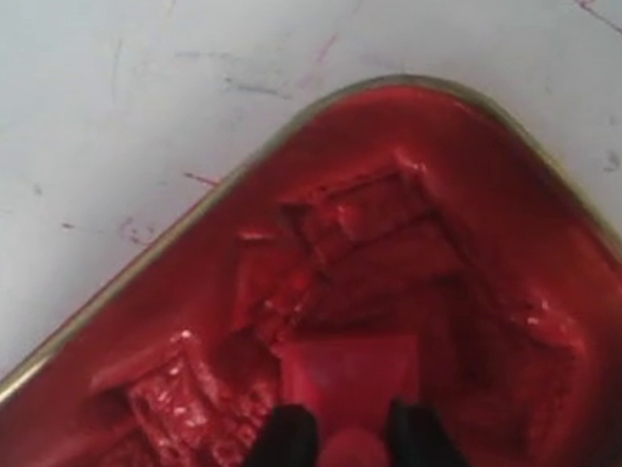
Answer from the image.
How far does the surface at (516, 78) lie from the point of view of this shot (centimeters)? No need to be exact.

15

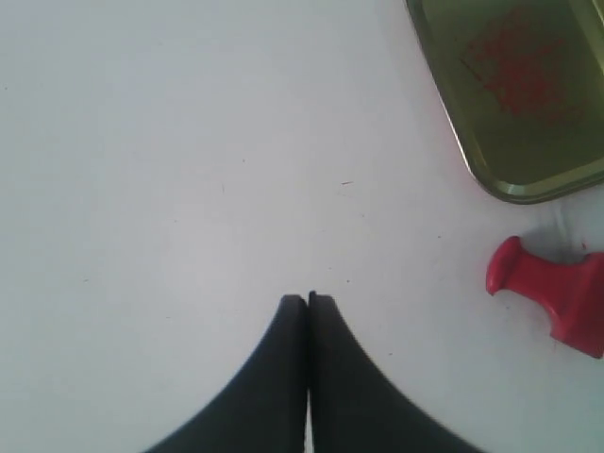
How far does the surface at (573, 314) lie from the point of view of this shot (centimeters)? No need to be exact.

20

